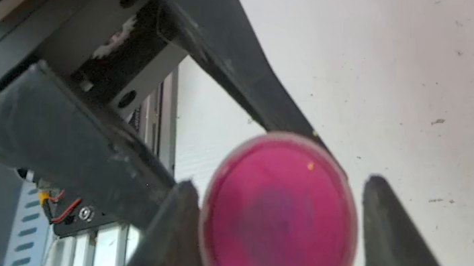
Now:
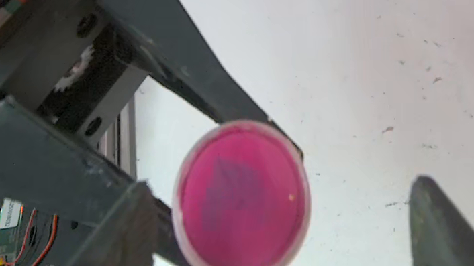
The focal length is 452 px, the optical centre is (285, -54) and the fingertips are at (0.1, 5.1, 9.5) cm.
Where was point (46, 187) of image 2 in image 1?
[69, 165]
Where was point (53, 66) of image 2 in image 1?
[92, 33]
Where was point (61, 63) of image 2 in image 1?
[101, 30]
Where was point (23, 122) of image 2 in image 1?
[52, 91]
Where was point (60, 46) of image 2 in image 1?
[101, 13]
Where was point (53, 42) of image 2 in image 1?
[94, 8]
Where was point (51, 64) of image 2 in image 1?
[90, 31]
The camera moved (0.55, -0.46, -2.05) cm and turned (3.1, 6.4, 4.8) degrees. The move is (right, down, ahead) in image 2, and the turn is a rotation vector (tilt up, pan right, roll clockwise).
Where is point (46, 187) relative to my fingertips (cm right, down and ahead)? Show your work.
In image 1: (69, 165)
Lens distortion: small, but non-square pixels can throw off triangulation
Depth ≈ 11.8 cm
Right of the camera ≈ -6.2 cm
Down from the camera ≈ 5.9 cm
Offset = (right, down, depth) − fingertips = (-6.2, 5.9, 11.8) − (0.1, 5.1, 9.5) = (-6.3, 0.8, 2.3) cm
Between the fingers? no
